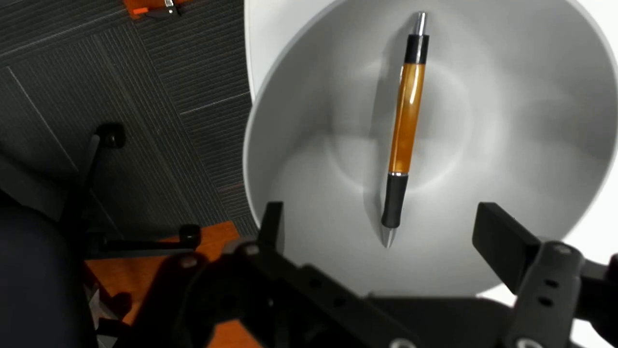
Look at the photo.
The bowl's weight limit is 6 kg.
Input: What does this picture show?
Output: An orange-and-black pen lies in a large pale bowl below an open black gripper, with dark flooring and part of a wheeled chair visible to the left.
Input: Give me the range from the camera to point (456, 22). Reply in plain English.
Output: Maybe 0.182 m.
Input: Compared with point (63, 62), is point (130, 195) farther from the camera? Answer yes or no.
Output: Yes
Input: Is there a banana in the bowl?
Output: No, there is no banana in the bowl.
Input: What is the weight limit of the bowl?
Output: The bowl's weight limit is 6 kg.
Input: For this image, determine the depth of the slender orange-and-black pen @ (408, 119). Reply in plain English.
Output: Depth: 0.200 m.
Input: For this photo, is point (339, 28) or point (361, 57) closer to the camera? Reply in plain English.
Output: Should be point (339, 28).
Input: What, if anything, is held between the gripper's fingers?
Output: Nothing
